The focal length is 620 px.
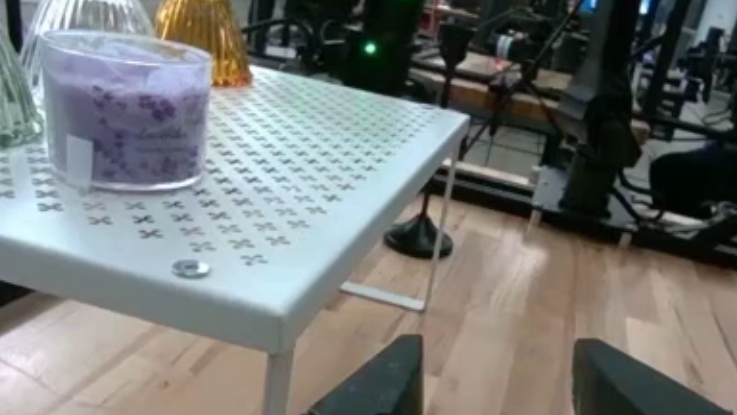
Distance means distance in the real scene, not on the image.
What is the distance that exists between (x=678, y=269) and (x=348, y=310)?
0.423m

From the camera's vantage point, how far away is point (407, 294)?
20.84 inches

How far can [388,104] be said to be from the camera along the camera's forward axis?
444 mm

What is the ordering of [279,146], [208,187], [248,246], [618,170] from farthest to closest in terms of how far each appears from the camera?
1. [618,170]
2. [279,146]
3. [208,187]
4. [248,246]

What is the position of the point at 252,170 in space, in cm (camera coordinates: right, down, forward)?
(-4.8, -1.5, 27.2)

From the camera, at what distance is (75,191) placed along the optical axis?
0.225m

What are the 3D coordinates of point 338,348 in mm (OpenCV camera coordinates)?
(-20, 99, 436)

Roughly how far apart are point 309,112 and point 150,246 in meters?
0.209

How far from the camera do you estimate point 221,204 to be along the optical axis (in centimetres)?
23.1

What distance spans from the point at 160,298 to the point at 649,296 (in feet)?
1.801

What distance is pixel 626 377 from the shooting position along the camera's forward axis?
0.081 m

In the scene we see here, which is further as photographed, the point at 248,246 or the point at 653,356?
the point at 653,356

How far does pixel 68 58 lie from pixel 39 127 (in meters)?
0.064

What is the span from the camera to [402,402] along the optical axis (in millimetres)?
77

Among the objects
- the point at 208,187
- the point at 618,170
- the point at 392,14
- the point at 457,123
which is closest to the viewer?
the point at 208,187

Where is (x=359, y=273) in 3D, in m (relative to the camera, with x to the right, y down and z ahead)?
(-0.006, 0.059, 0.556)

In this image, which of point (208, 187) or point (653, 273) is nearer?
point (208, 187)

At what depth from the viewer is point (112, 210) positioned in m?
0.213

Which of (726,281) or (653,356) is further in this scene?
(726,281)

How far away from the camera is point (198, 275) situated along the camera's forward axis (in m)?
0.178

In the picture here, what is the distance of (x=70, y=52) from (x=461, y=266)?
1.429 ft

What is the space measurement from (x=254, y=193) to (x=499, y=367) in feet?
0.865

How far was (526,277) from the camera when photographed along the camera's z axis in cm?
60.0
